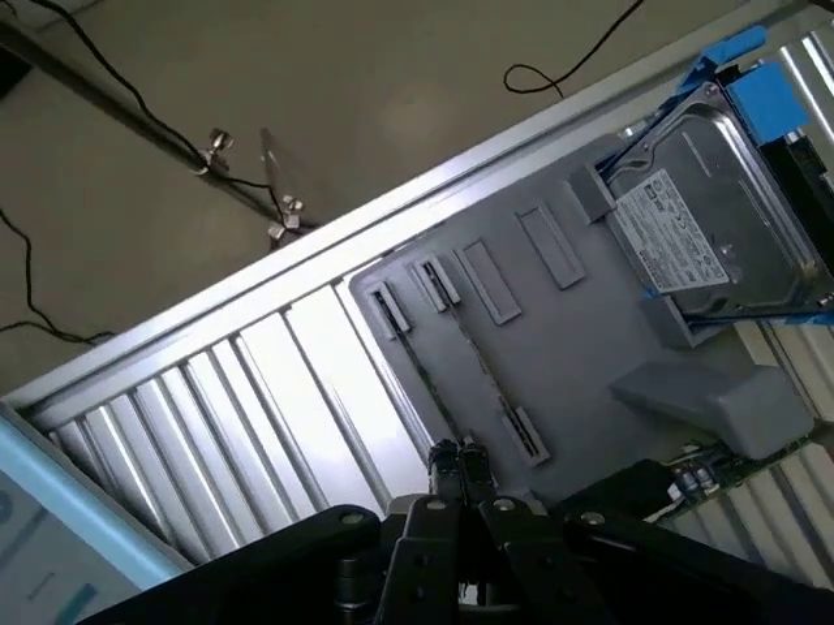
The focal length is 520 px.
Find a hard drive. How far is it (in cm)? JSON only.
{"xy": [710, 233], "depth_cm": 23.0}
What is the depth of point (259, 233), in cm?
124.9
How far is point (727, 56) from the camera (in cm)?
18.0
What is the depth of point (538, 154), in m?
0.34
